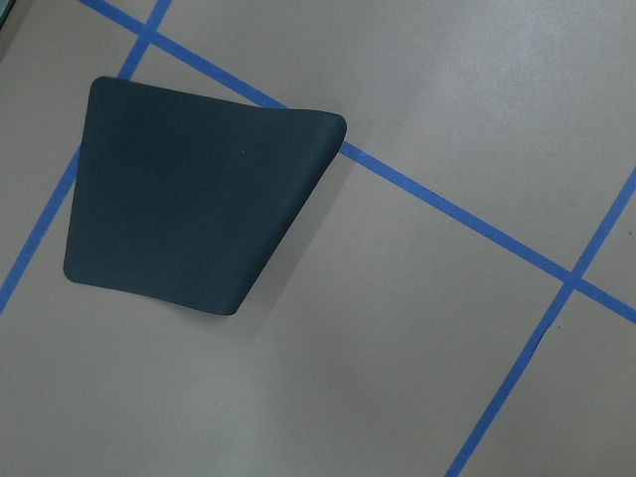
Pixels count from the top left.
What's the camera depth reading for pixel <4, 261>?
37.1 centimetres
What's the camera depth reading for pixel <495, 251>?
37.2 centimetres
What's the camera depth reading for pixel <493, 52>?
36.0 centimetres
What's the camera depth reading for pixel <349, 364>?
37.9 centimetres
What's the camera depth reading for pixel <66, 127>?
36.3 centimetres
